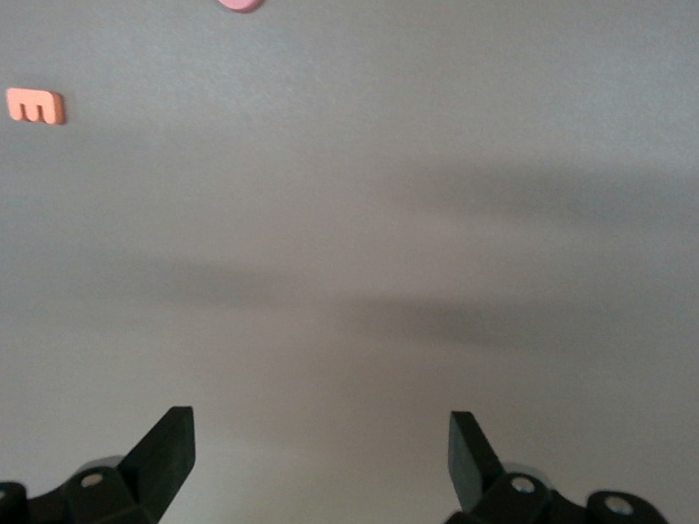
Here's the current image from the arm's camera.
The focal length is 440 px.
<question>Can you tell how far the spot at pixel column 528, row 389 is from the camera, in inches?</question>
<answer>Depth: 12.8 in.</answer>
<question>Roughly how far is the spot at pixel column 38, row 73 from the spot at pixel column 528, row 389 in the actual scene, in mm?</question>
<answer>408 mm</answer>
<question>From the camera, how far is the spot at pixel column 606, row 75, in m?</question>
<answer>About 0.258 m.</answer>
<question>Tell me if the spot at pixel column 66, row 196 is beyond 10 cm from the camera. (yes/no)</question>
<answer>yes</answer>
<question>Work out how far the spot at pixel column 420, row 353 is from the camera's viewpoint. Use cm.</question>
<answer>It's about 32.4 cm away.</answer>
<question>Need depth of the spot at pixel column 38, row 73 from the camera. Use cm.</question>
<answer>Approximately 28.7 cm.</answer>
